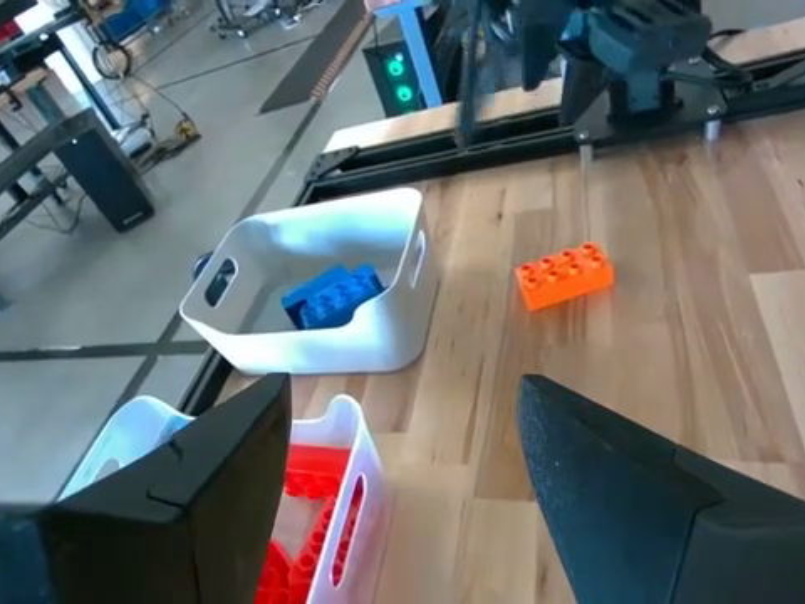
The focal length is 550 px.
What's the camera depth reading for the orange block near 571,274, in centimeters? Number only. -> 39.4
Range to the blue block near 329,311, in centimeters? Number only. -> 43.7
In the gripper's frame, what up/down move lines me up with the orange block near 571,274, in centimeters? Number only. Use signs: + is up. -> -5.7
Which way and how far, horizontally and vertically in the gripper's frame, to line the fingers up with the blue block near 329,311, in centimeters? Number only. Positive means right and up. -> [-3.9, -9.7]
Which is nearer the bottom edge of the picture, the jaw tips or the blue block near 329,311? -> The jaw tips
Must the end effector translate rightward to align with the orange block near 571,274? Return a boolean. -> True
